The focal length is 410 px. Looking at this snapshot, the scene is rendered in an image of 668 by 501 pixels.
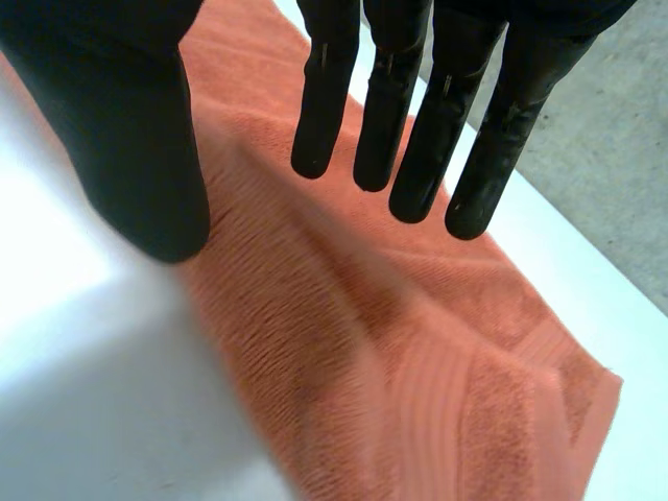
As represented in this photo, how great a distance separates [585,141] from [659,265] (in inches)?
7.55

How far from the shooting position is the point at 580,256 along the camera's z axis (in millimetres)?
514

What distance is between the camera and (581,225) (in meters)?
0.580

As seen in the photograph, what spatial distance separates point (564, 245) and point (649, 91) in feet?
0.708

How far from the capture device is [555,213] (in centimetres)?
57.6

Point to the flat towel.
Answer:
(418, 365)

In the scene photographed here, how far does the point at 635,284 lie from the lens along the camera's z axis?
56.1 centimetres

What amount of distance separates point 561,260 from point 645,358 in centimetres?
12.3

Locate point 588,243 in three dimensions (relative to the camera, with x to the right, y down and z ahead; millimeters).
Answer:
(358, -5, 567)

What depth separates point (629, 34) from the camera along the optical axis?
49.7cm

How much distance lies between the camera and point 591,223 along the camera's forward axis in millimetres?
574

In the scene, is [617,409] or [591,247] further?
[591,247]

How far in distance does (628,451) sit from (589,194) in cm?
39.6

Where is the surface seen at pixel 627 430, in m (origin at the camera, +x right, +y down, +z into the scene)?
(0.210, 0.130, 0.288)

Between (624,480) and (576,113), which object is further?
(576,113)

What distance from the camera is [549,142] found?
57.8 centimetres

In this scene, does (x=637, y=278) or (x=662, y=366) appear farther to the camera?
(x=637, y=278)

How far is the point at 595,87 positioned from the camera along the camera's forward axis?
0.530m
